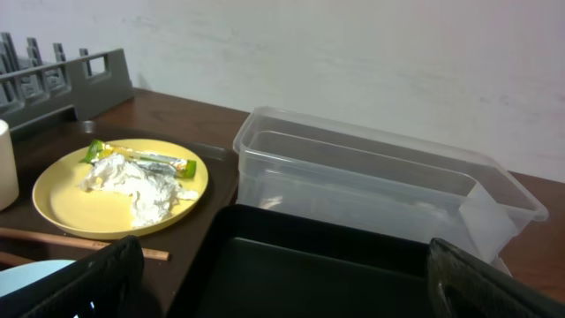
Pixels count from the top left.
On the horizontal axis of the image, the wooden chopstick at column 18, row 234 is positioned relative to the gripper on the left.
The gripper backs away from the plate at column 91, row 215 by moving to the right.
